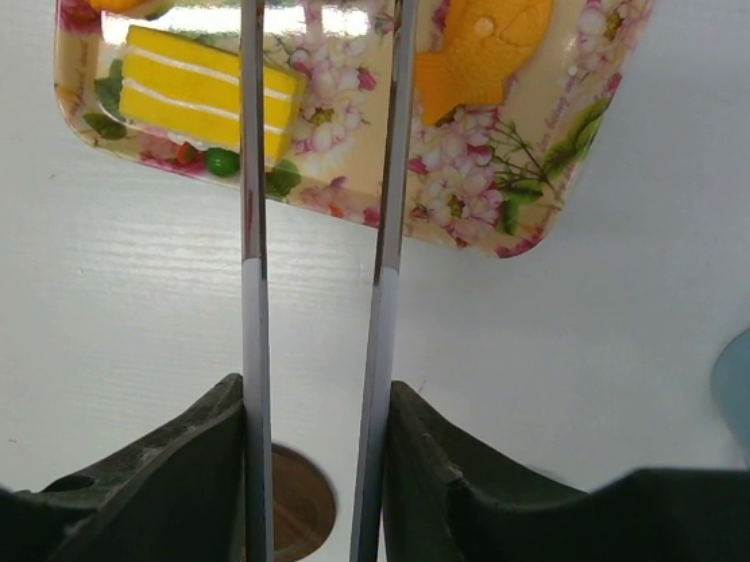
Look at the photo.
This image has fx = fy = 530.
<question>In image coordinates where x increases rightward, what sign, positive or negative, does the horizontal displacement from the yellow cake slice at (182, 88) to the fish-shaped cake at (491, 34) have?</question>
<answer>positive</answer>
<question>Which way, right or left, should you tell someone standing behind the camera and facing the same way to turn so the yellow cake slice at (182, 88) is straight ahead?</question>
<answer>left</answer>
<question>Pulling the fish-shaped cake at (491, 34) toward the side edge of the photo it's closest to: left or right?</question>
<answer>right</answer>
